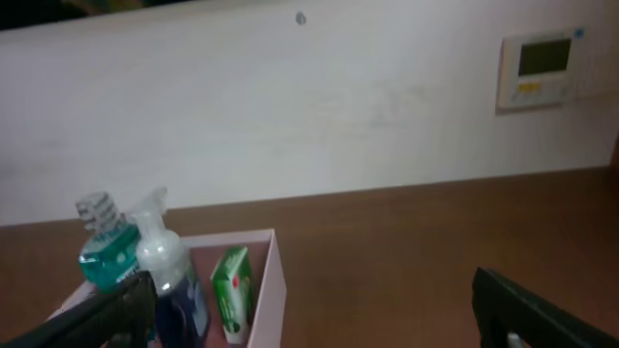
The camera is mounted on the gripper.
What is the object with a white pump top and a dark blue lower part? A pump dispenser bottle.
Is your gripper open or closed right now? It is open, with its fingers wide apart.
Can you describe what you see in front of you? On the left, a pale pinkish open container holds a teal bottle with a clear cap, a pump bottle and a green and white carton. Behind it is a brown surface, with a plain white area above that has a pale control panel on it at the right. Two dark gripper fingers reach in from the bottom corners.
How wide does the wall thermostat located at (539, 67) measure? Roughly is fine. ~13 centimeters
